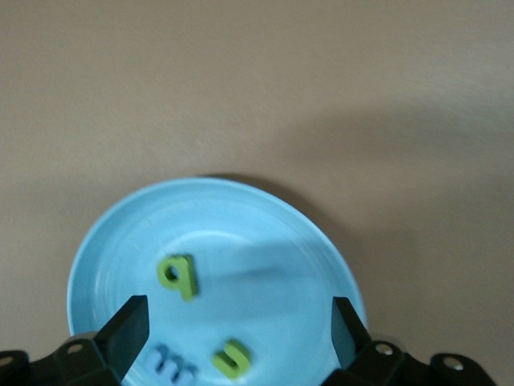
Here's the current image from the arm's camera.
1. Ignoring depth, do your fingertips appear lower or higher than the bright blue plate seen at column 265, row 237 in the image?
The fingertips are lower in the image.
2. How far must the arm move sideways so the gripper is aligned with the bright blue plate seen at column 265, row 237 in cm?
1.4cm right to line up with the bright blue plate seen at column 265, row 237.
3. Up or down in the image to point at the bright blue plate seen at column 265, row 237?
Up, as the camera sees it.
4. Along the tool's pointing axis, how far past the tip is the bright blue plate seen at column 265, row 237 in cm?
About 4.5cm along the axis.
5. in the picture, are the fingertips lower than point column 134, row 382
No.
